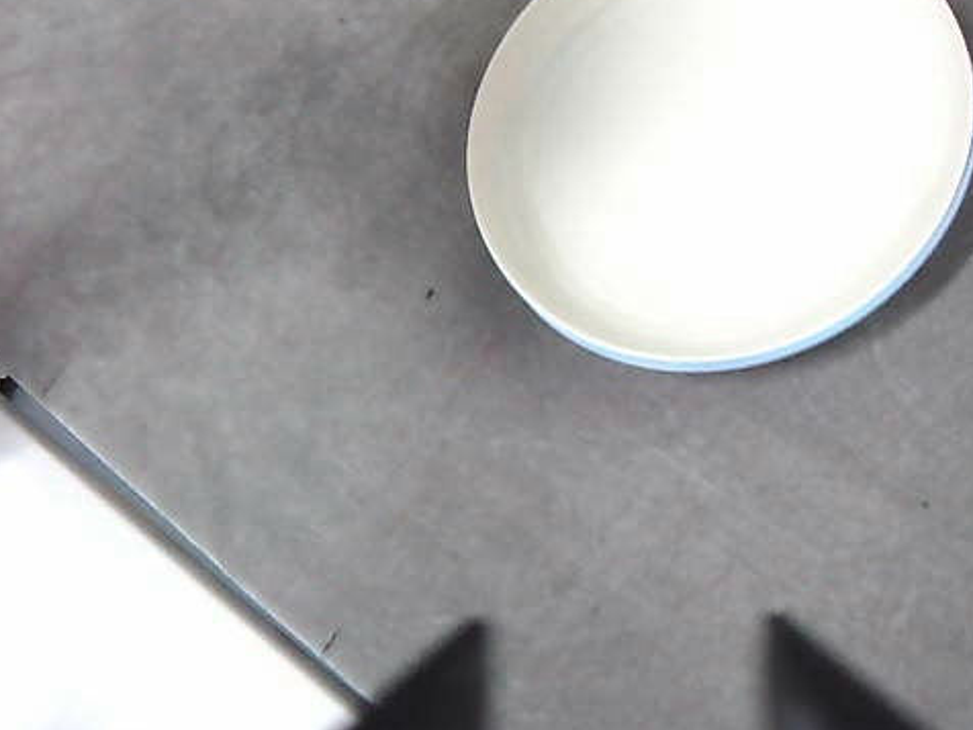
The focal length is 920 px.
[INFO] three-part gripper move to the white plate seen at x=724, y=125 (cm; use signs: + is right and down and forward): (+4.4, -4.8, +31.2)
